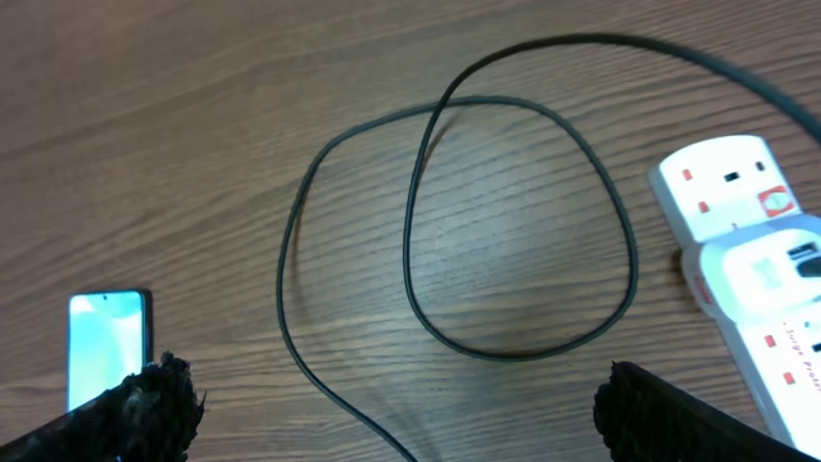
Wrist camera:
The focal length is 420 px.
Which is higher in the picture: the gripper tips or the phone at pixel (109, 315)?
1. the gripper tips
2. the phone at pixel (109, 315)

2. the phone at pixel (109, 315)

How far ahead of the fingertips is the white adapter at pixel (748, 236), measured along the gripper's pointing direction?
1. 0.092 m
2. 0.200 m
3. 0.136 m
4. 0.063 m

3. 0.136 m

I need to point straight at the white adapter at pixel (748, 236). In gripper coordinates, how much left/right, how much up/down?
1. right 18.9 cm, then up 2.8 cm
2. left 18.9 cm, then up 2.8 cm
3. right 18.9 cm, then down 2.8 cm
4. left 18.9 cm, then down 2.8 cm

3. right 18.9 cm, then down 2.8 cm

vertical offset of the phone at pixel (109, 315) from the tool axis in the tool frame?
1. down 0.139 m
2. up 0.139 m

1. down 0.139 m

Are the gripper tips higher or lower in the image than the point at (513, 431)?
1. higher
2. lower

1. higher

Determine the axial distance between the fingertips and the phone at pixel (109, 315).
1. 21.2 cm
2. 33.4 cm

1. 21.2 cm

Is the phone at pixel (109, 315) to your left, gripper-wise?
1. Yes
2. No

1. Yes

